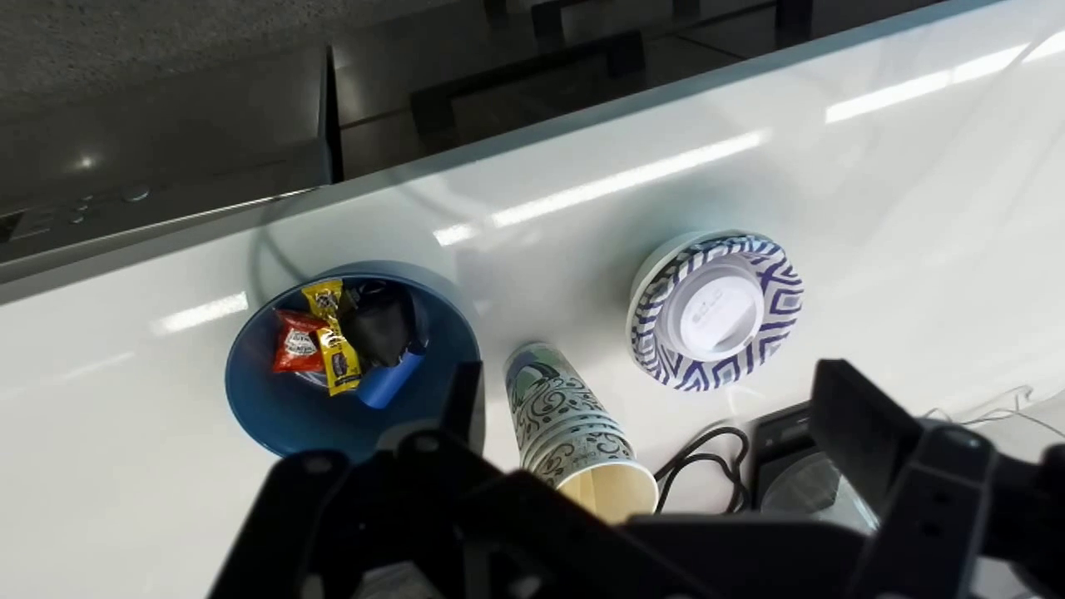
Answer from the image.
Q: Tell me the x, y and z of the white lid as seen from the camera, in inches, with x right, y down, z forward.
A: (5.8, 0.1, 19.7)
